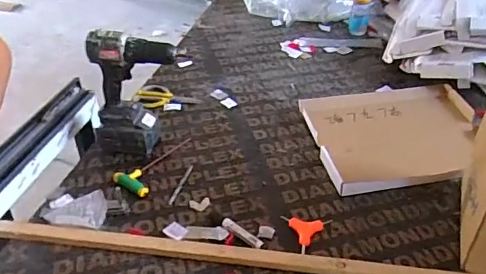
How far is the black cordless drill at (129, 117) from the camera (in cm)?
95.1
